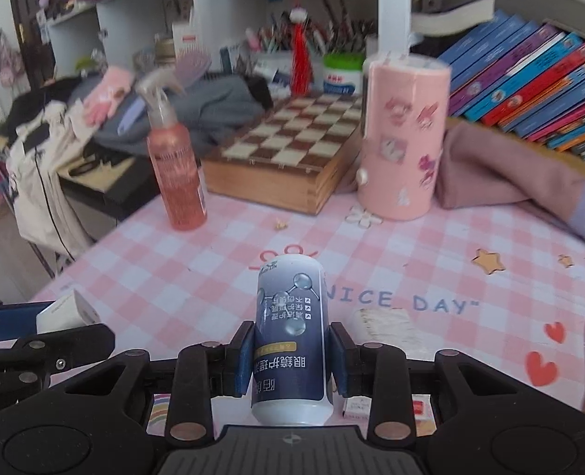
(1) What distance separates pixel (76,174) from the wooden chessboard box at pixel (287,157)? Use millimeters. Tell me briefly.
Solution: approx 344 millimetres
(2) From the camera's point of view, is pixel (313,132) more than 600 millimetres away?
Solution: no
(3) Locate the dark blue bottle with one point.
Solution: (289,334)
